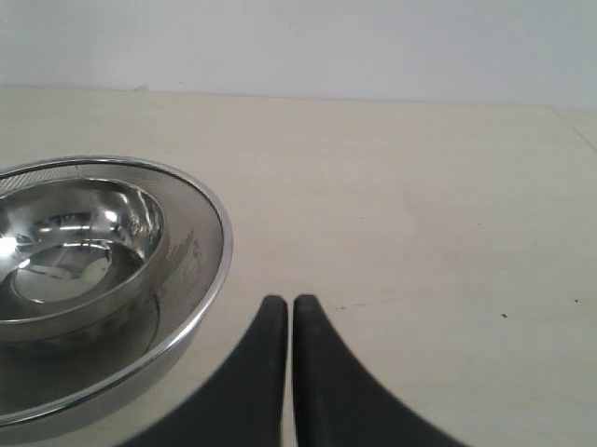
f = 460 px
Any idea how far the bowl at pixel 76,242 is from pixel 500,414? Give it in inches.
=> 12 inches
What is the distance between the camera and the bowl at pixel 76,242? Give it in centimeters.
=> 34 centimeters
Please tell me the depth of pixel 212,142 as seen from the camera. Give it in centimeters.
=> 54 centimeters
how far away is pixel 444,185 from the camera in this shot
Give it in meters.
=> 0.47 meters
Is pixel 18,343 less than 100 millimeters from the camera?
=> No
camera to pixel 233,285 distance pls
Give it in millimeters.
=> 344 millimeters
